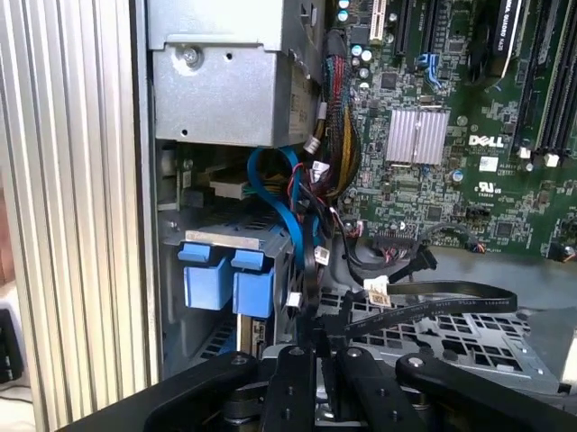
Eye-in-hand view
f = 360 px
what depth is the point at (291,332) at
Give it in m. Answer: 0.263 m
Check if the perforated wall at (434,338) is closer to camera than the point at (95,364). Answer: yep
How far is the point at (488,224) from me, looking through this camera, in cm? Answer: 29.8 cm
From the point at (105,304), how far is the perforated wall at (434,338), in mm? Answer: 362 mm
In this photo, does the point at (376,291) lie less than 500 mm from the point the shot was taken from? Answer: yep
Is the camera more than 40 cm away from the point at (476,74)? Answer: nope
